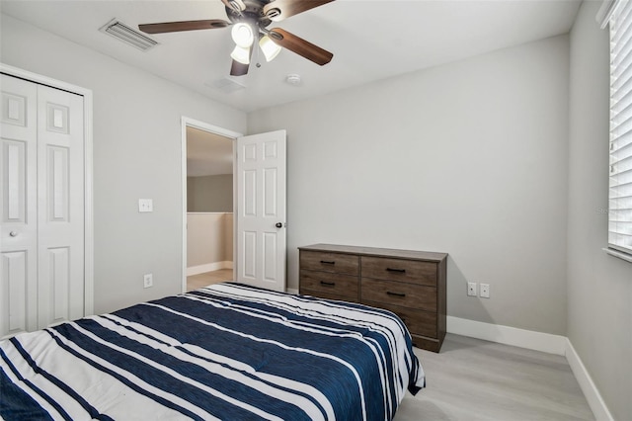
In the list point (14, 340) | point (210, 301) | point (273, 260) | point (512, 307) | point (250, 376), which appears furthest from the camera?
point (273, 260)

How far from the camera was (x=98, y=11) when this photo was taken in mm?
2137

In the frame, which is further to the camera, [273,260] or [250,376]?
[273,260]

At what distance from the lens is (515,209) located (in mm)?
2584

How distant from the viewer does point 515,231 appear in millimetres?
2586

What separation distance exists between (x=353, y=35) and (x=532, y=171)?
73.3 inches

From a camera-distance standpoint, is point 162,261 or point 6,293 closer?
point 6,293

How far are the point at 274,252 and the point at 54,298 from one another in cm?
209

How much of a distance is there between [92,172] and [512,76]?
3.72 m

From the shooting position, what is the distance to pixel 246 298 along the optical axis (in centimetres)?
189

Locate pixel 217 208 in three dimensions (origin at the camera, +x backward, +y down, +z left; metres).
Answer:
(-9.95, -0.08, 3.24)

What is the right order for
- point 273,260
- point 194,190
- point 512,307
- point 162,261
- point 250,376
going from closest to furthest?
point 250,376 < point 512,307 < point 162,261 < point 273,260 < point 194,190

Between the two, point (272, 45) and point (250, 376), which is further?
point (272, 45)

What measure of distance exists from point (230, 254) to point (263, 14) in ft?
17.1

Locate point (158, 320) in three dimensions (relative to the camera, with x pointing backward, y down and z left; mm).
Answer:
(-1530, 558, 799)

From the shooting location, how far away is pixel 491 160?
8.82 feet

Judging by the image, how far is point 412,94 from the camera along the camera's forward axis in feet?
10.0

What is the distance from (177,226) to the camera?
333 centimetres

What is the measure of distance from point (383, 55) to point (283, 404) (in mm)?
2786

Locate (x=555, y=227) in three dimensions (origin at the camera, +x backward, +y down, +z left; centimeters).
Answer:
(-244, 14, -194)

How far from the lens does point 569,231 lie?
234 centimetres

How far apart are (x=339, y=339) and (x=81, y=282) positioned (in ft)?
7.91

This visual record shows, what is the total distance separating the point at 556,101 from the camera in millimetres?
2430
